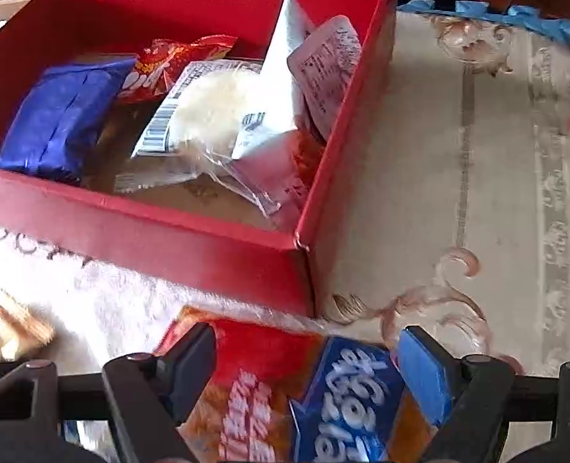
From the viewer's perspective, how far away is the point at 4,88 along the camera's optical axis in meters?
0.294

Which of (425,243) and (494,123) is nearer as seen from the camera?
(425,243)

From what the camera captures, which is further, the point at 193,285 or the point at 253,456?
the point at 193,285

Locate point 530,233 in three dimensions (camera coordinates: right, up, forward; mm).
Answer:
(124, -1, 210)

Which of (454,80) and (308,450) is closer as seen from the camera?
(308,450)

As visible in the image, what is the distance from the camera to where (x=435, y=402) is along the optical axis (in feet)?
0.312

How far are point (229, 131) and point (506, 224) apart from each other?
0.145 metres

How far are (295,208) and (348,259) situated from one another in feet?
0.140

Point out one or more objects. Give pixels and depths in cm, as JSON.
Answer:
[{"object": "orange packet", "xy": [277, 398], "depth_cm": 15.3}]

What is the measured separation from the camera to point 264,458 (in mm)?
142

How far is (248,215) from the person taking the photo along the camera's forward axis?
230mm

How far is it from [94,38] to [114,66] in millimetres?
111

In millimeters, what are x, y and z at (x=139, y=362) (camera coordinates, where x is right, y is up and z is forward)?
(-32, -29, 96)

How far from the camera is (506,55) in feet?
0.889

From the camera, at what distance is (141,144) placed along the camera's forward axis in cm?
22.6

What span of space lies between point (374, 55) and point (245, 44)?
0.433 feet

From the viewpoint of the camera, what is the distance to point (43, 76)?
0.275 meters

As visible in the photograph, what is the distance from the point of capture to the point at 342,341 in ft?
0.619
